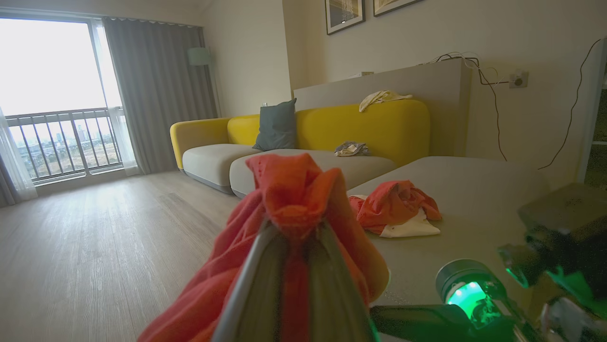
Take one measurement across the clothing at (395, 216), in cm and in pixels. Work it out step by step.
Actual size ≈ 12.3 cm
Edge pixels: (393, 181), (397, 236)
Size in the image = √((397 - 393)² + (236 - 181)²) = 55 px
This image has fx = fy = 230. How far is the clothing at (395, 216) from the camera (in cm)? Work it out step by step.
Depth = focal length × actual size / size in the image = 230 × 12.3 / 55 = 51.4 cm
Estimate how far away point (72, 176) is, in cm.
260.9
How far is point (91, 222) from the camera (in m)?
1.640
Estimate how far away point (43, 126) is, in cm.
240.8
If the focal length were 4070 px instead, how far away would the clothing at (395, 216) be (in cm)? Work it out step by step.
Depth = focal length × actual size / size in the image = 4070 × 12.3 / 55 = 910.2 cm
